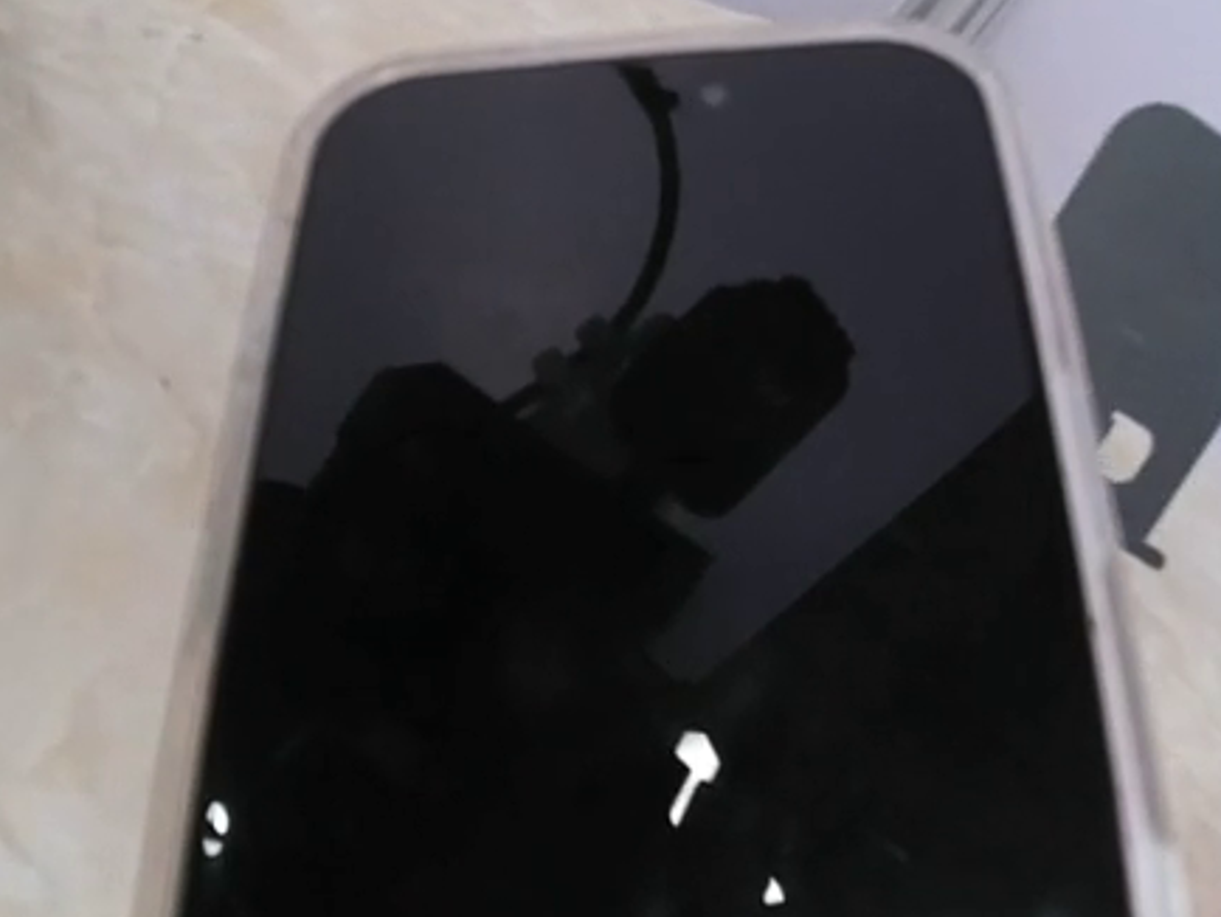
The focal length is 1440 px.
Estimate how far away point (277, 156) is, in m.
0.368
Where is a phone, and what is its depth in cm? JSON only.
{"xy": [656, 741], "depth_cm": 10.6}
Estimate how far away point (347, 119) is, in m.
0.149
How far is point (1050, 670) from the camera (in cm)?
10.5
